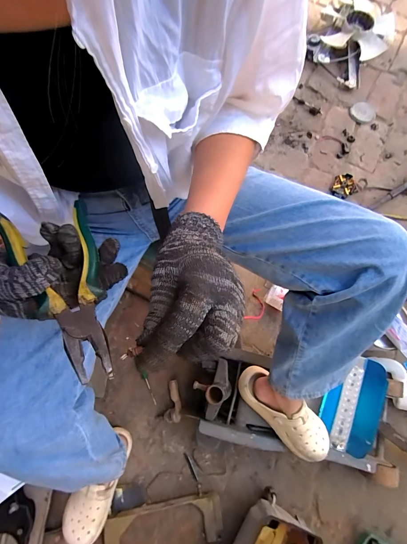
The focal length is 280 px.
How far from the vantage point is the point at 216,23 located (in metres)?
0.22

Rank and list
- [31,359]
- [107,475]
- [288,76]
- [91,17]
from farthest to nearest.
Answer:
[107,475] > [31,359] > [288,76] > [91,17]

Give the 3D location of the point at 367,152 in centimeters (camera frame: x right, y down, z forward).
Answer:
(62.2, -45.1, 105.4)

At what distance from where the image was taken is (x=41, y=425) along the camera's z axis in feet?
1.36

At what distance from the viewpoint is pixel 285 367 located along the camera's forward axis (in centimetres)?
57.7

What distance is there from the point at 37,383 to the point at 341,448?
73.8 centimetres

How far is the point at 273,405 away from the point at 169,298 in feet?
1.78

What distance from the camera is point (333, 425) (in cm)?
72.7

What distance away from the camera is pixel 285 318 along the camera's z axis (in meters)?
0.54

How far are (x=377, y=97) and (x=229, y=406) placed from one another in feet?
4.25

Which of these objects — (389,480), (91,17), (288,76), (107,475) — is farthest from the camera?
(389,480)

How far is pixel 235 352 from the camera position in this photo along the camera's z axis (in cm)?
71.0

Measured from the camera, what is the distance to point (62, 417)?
44.0 cm

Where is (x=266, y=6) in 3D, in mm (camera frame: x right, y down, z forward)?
(49, -207, 217)

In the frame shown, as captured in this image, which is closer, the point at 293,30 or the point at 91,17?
the point at 91,17

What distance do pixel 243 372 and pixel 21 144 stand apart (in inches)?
25.18

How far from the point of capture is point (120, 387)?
82.6 cm

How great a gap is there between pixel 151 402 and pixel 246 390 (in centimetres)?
31.4

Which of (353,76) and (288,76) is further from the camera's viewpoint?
(353,76)

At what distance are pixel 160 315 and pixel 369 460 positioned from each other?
31.87 inches

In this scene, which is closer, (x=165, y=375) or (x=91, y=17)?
(x=91, y=17)

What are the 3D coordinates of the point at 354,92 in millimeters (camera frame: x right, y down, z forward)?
(612, -724, 1124)

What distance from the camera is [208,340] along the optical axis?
0.21 metres
